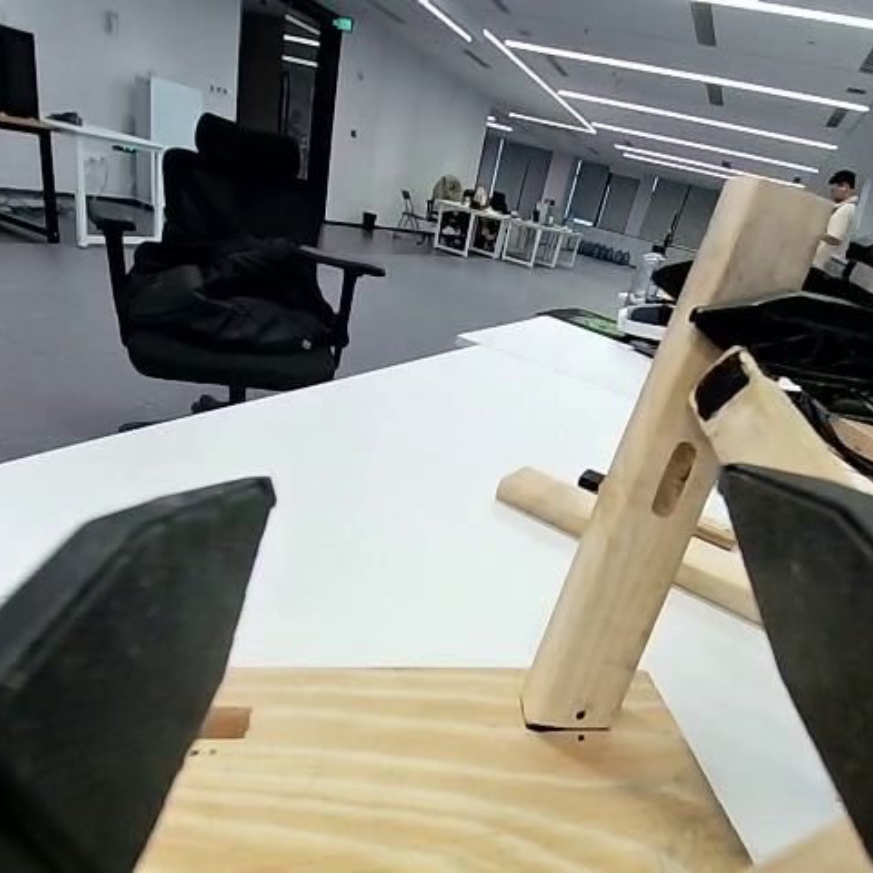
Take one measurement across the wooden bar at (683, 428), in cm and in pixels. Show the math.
True size ~ 23.6 cm
Edge pixels: (561, 727), (783, 187)
Apparent size = sqrt((783 - 561)**2 + (727 - 187)**2) = 584 px
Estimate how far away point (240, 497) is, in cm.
8.7
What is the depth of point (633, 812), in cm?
22.9
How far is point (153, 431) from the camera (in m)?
0.46
